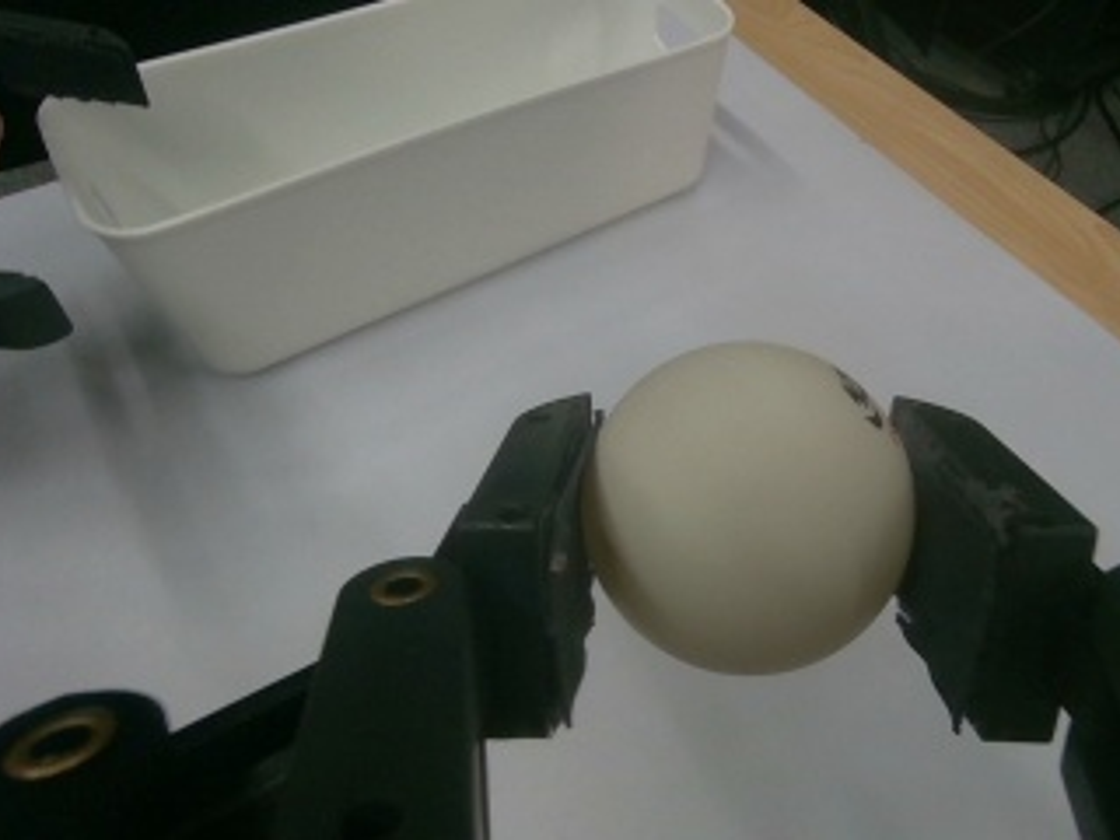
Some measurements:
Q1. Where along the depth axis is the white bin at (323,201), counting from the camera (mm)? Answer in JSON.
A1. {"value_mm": 287}

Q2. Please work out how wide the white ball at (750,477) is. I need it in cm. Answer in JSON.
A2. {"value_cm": 3.7}

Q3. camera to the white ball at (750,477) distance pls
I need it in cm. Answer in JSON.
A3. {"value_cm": 8.1}

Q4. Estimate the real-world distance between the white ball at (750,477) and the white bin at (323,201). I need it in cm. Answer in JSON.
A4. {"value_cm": 26.3}

